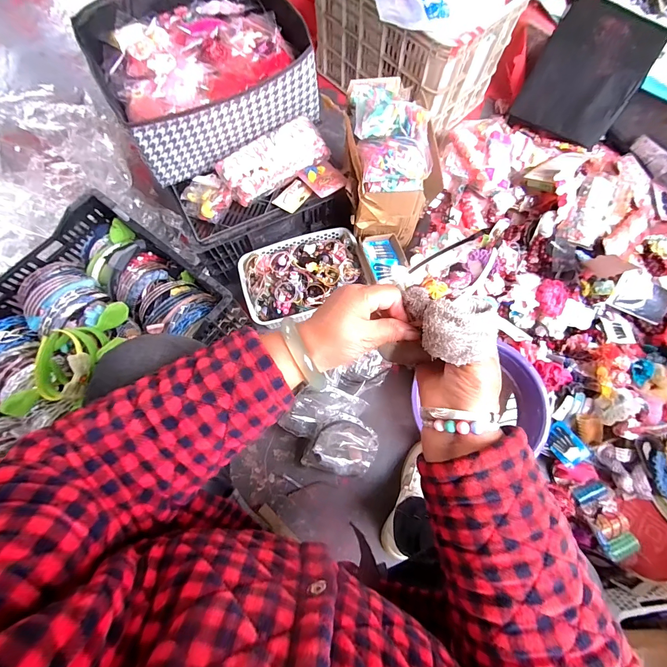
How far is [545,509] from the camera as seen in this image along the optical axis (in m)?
0.247

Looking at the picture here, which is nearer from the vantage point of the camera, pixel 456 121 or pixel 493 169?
pixel 493 169

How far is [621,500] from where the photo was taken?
0.753 m

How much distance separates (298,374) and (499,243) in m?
0.817

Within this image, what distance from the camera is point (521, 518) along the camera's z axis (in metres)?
0.238

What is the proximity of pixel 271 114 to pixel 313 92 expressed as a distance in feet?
0.369

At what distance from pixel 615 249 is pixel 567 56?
59.8cm

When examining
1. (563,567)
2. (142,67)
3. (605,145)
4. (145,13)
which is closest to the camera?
(563,567)

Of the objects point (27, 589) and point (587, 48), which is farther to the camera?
point (587, 48)

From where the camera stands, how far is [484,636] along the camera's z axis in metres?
0.245

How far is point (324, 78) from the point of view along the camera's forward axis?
3.647 feet

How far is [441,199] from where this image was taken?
0.967 meters

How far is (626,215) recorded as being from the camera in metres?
0.873

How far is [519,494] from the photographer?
24.1 centimetres

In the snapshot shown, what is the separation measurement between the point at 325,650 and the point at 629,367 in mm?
932

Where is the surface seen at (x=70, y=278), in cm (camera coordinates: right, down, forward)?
(-55.5, -11.9, 70.6)

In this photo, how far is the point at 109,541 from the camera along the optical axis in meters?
0.241

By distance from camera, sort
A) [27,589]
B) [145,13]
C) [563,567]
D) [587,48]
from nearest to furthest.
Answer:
[27,589] → [563,567] → [145,13] → [587,48]

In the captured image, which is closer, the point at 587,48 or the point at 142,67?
the point at 142,67

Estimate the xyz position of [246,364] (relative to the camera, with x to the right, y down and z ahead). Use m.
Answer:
(-0.071, 0.025, 0.274)

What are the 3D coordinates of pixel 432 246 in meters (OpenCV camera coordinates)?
(0.260, -0.229, 0.848)

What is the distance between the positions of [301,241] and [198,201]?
24.9 cm

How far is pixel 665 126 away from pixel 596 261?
54.2cm
